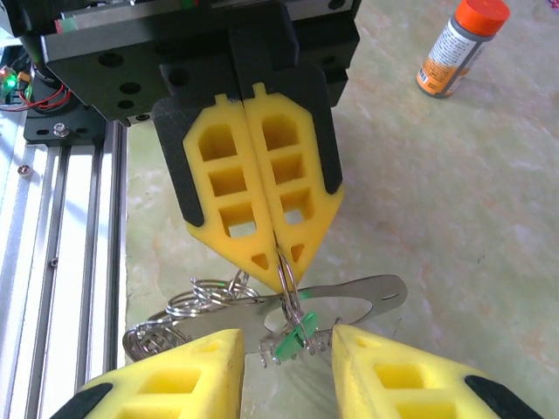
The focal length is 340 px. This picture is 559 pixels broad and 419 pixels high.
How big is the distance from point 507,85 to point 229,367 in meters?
0.564

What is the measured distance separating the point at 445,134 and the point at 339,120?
0.134 metres

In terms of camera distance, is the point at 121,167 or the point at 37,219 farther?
the point at 121,167

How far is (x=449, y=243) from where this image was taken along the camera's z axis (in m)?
0.340

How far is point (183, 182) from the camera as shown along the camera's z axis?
10.1cm

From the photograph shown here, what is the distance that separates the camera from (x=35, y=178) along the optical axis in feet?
1.018

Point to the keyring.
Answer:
(291, 292)

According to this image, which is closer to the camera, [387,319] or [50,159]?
[387,319]

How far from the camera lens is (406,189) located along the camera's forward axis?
1.195 feet

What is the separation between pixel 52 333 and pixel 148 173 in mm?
156

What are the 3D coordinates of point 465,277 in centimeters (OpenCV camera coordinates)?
(17.6, 6.5, 32.5)

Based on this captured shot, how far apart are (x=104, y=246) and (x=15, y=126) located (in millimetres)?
164

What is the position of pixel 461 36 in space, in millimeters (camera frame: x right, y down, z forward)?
(197, -191, 370)

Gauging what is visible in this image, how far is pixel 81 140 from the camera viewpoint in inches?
12.99

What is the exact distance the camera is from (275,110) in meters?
0.102

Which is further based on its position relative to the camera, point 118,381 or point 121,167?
point 121,167

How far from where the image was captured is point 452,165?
39.0cm

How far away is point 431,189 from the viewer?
1.210ft
